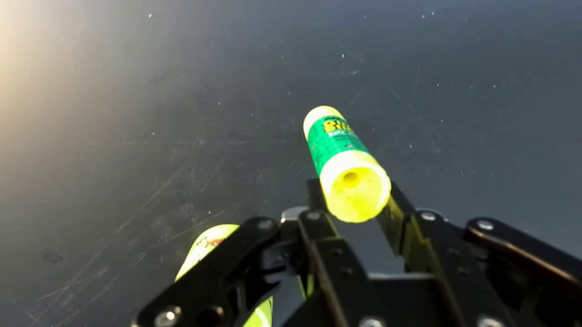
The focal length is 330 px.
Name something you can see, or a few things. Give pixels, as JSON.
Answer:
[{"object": "mug", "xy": [202, 250]}]

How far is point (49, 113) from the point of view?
28.8 cm

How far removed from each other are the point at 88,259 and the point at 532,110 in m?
0.443

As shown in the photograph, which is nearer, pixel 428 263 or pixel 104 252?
pixel 428 263

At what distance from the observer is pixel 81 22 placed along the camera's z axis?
10.48 inches

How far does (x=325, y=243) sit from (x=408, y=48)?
231 mm

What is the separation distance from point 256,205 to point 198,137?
3.27 inches

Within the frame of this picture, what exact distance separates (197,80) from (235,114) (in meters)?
0.042

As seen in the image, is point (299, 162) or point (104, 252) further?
point (104, 252)

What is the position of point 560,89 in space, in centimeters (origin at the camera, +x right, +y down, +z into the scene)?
(23.4, -6.6, 29.2)

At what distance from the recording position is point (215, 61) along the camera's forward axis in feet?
0.911

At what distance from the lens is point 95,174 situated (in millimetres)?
306

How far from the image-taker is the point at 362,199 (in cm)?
16.9

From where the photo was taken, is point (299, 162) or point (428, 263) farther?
point (299, 162)

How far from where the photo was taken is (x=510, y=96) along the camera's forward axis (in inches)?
11.52

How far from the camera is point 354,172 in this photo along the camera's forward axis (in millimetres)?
171

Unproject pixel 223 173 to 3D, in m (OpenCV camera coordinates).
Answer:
(-0.064, 0.008, 0.309)

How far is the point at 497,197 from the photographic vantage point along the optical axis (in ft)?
1.063
